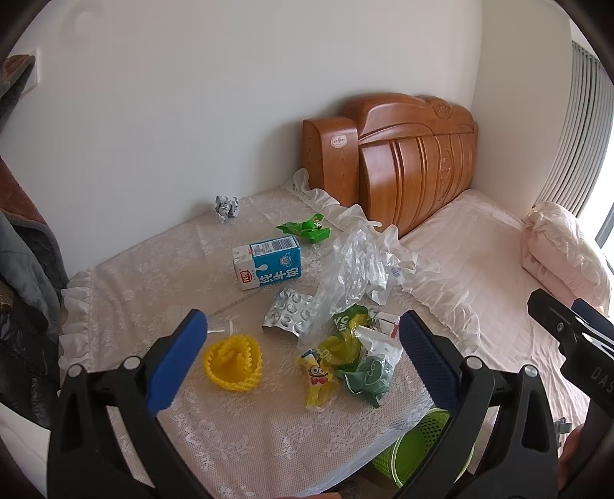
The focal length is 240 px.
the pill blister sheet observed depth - 332 mm.
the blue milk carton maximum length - 109 mm.
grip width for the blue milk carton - 76 mm.
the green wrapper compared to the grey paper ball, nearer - The green wrapper.
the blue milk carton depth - 368 mm.
